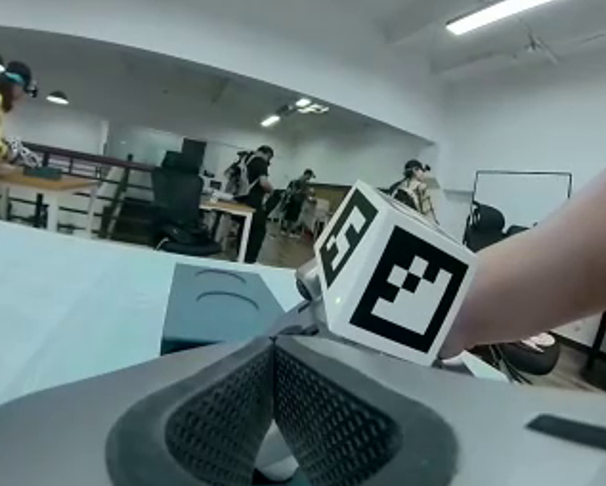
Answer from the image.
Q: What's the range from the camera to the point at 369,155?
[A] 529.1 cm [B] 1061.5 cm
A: [A] 529.1 cm
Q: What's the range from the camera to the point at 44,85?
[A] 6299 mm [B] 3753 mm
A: [B] 3753 mm
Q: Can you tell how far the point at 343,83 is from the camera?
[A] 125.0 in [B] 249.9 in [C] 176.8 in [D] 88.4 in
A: [A] 125.0 in
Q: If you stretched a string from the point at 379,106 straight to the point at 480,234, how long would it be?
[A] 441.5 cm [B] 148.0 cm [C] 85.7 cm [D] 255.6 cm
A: [D] 255.6 cm
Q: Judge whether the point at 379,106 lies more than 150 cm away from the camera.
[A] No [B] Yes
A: [B] Yes
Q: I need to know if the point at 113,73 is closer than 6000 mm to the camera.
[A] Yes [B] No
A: [A] Yes
